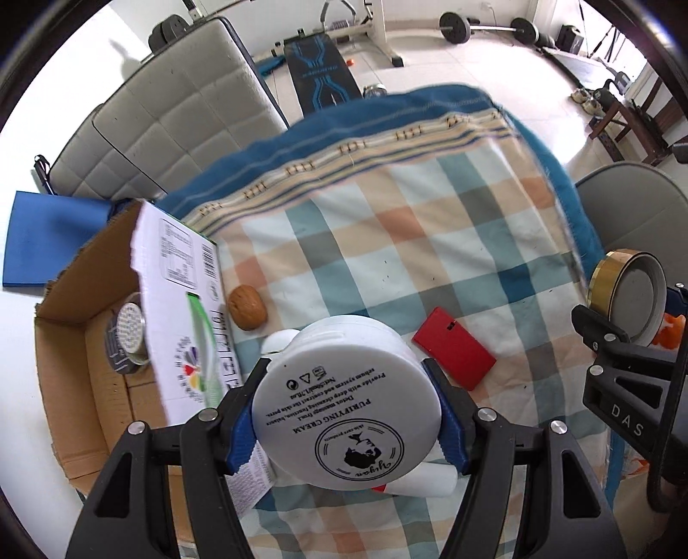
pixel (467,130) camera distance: 182 millimeters
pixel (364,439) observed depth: 81 millimeters
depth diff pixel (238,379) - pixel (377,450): 126 millimeters
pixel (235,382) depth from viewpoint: 201 millimeters
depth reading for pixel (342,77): 933 millimeters
